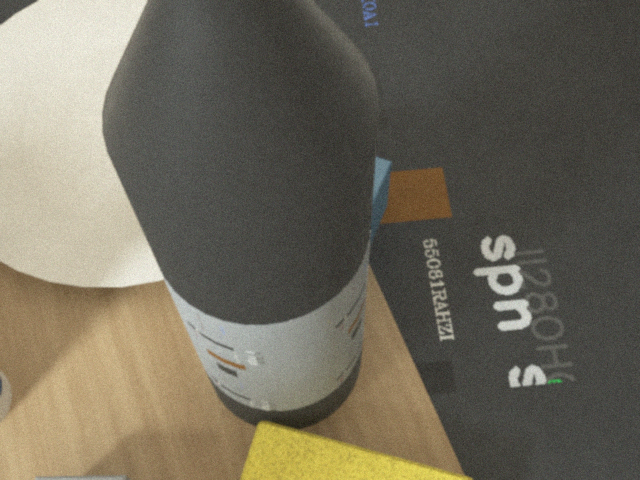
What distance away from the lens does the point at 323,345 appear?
347 millimetres

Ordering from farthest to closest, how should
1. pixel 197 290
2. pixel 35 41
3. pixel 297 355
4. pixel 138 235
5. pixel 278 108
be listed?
pixel 35 41
pixel 138 235
pixel 297 355
pixel 197 290
pixel 278 108

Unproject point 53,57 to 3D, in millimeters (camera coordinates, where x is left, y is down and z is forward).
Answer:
(183, -125, 560)

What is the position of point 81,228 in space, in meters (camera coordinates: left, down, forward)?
(0.145, -0.007, 0.497)

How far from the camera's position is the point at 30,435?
446 millimetres

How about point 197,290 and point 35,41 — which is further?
point 35,41

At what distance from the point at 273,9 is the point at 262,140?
0.035 meters

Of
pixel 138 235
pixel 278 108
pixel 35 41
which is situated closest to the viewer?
pixel 278 108

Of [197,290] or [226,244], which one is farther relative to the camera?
[197,290]

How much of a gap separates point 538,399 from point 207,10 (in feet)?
1.064

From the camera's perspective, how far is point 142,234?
0.493 meters

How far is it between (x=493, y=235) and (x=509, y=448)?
130 mm

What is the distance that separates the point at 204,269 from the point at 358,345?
0.501ft

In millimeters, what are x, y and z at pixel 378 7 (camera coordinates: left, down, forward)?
(-42, -167, 586)

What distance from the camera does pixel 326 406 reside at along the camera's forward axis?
428mm

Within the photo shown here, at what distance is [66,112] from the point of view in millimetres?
543

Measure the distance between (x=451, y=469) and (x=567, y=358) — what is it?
0.306 ft

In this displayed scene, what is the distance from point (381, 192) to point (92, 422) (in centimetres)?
20.5

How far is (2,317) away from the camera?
479 mm

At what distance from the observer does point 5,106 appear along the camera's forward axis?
0.540 metres

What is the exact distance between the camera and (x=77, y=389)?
45.8cm

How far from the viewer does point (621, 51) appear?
562 mm

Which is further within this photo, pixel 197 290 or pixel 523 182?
pixel 523 182
